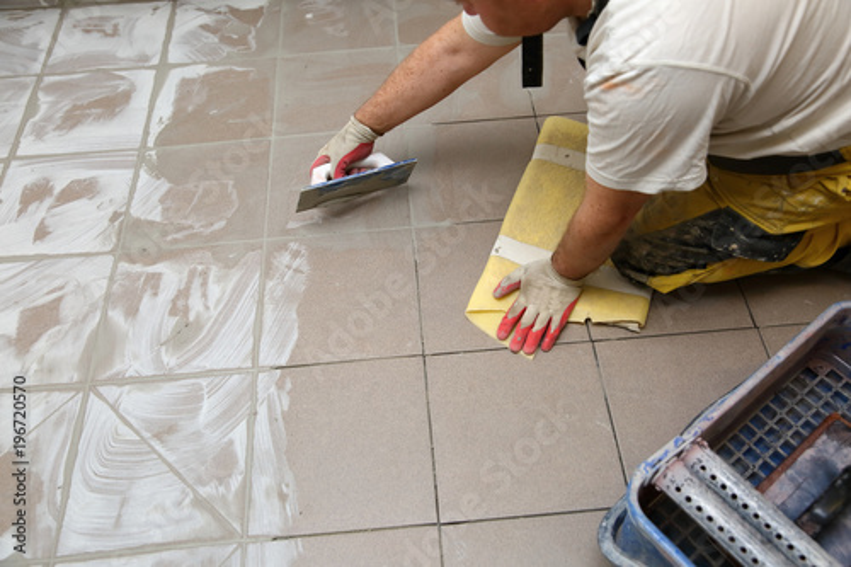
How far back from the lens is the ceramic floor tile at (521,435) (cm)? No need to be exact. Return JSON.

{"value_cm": 150}

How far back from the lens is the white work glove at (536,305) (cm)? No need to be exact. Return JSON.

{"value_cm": 158}

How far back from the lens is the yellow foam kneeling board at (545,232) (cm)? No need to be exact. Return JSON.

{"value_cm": 171}

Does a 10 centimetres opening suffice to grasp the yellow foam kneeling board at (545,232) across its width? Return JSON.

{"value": false}

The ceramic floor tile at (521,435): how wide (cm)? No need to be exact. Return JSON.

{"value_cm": 33}

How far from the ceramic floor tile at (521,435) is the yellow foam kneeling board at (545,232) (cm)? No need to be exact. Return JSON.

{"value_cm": 42}

